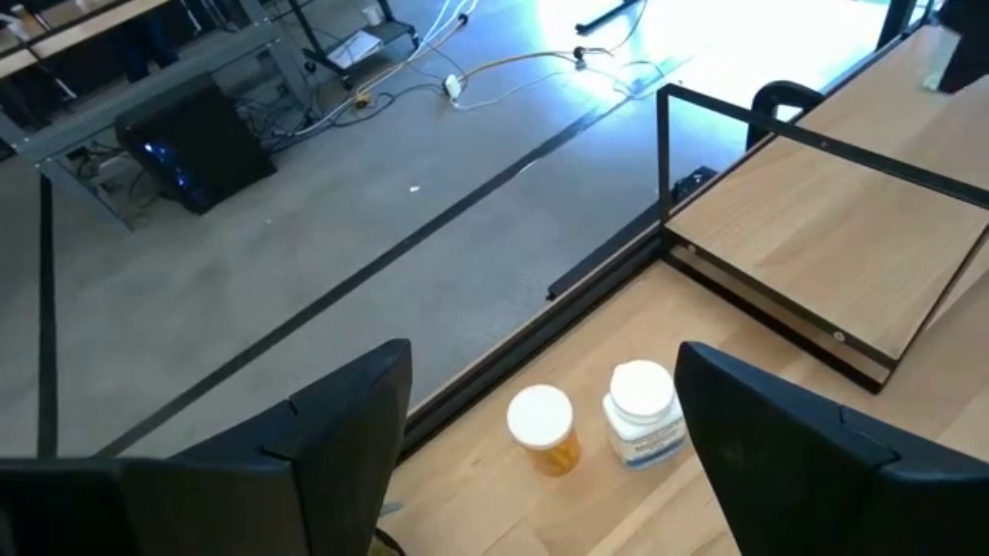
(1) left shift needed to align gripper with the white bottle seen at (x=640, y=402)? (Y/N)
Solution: N
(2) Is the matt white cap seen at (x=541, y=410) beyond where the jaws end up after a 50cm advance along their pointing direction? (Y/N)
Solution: N
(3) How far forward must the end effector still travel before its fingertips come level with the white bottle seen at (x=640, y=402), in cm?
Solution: 16.9cm or so.
